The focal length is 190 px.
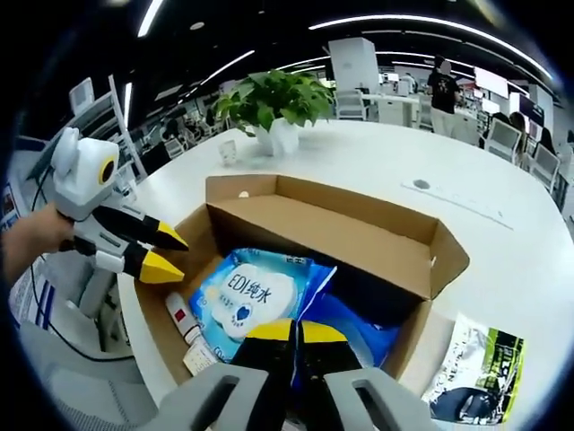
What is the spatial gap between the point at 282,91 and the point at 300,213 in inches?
16.27

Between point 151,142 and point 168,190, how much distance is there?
5470 mm

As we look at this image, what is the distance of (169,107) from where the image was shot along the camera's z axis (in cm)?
392.3

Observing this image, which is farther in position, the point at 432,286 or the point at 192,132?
the point at 192,132

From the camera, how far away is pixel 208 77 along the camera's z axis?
399.8 cm

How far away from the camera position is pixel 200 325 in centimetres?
16.2

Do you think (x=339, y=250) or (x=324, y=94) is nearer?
(x=339, y=250)

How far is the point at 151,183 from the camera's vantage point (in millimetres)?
871

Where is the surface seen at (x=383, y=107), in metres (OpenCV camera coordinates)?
(1.351, -1.894, 2.231)

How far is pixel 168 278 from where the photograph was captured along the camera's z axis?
152 mm

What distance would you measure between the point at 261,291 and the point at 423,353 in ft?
0.586

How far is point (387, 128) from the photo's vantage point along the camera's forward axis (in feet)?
2.279

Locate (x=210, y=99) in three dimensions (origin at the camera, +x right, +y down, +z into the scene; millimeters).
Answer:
(-2686, -4170, 4509)

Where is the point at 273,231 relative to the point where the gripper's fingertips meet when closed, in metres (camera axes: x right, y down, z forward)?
(-0.032, -0.055, 0.055)

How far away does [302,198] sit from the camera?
33.2cm

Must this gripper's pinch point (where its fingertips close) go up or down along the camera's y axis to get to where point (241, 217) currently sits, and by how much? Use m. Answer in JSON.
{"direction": "up", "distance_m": 0.070}

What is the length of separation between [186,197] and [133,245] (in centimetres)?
45.0

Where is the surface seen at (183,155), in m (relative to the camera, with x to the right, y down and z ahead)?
(-0.850, -0.572, 1.184)

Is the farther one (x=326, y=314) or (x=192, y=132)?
(x=192, y=132)

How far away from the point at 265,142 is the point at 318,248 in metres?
0.542

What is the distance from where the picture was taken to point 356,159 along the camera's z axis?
47.7cm

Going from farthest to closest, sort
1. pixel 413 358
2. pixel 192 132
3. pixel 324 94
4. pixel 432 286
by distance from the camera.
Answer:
pixel 192 132
pixel 324 94
pixel 413 358
pixel 432 286

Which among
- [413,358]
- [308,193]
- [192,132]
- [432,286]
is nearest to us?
[432,286]

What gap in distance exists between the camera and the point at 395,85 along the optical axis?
3.391 m

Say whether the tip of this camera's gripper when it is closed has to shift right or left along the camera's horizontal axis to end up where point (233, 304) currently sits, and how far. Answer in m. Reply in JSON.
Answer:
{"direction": "left", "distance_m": 0.067}

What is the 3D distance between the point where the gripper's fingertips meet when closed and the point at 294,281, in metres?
0.028

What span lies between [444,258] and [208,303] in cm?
23.3
